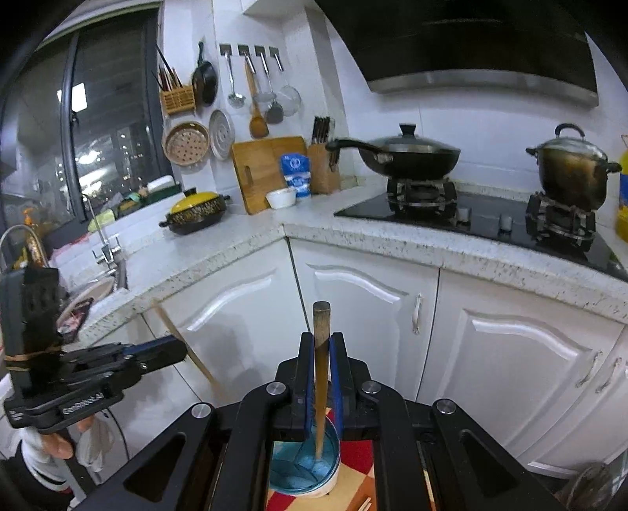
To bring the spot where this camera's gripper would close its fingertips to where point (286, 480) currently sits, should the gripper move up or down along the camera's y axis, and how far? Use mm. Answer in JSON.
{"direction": "down", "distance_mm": 227}

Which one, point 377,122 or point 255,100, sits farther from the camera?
point 377,122

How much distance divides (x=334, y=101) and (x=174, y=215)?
2.703 feet

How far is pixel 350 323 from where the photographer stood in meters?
0.695

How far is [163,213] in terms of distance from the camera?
0.871 meters

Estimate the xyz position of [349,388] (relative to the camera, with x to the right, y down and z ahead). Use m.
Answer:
(0.012, 0.039, 0.079)

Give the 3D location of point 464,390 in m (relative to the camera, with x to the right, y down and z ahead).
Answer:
(0.380, 0.284, 0.489)

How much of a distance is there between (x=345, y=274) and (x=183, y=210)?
0.612m

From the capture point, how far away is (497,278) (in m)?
0.318

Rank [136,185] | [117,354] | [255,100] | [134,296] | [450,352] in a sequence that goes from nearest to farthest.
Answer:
[117,354]
[134,296]
[450,352]
[255,100]
[136,185]

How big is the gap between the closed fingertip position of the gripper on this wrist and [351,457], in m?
0.331

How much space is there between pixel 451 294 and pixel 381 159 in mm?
374

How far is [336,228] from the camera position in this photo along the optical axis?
0.539 meters

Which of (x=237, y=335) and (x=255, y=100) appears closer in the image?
(x=237, y=335)

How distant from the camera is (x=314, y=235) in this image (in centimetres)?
59.4

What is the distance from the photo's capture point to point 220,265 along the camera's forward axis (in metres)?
0.557

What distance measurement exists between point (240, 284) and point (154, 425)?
1.695 ft

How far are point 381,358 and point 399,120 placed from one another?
2.951 ft

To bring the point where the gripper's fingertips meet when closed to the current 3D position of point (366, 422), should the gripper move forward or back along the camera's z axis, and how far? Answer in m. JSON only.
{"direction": "back", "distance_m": 0.062}

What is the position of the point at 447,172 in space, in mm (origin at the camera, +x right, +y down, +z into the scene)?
(367, -300, 560)

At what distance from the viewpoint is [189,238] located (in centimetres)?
75.3

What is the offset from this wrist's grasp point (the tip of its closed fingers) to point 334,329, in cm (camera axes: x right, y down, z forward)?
(5.8, 12.8, 64.7)

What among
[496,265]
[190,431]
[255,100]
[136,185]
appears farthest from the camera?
[136,185]

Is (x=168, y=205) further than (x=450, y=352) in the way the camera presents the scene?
Yes

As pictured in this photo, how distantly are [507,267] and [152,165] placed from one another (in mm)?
1368

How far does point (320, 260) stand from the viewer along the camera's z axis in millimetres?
656

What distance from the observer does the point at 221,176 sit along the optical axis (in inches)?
37.12
